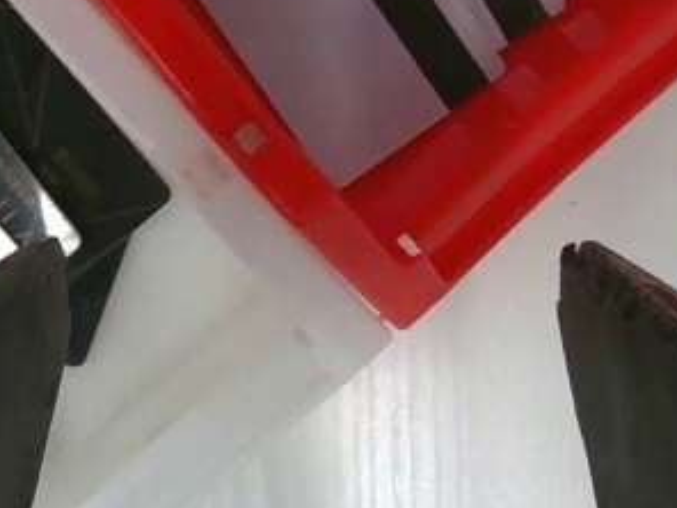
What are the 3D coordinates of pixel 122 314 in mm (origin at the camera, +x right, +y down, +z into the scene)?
(-55, 15, 251)

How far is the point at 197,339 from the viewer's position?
0.829 ft

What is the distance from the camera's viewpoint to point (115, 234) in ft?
0.804

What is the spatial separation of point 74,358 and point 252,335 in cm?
5.2

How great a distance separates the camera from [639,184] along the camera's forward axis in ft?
0.858

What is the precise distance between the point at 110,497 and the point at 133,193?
2.87 inches

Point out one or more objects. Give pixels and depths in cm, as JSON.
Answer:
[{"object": "bins", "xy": [312, 259], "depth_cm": 18.7}]

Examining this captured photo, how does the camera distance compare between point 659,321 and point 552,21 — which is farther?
point 552,21

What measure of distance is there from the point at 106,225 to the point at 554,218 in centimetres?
11.5

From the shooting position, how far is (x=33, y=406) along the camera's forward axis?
0.132 metres

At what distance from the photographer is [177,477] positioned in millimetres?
216

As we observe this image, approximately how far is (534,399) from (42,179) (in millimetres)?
138

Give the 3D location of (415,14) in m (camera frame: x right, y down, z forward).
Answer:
(0.019, -0.060, 0.241)

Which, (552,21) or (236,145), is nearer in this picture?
(236,145)

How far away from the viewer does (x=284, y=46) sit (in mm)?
239

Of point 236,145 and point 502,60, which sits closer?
point 236,145

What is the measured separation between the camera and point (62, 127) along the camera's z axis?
240 millimetres

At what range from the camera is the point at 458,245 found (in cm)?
21.5
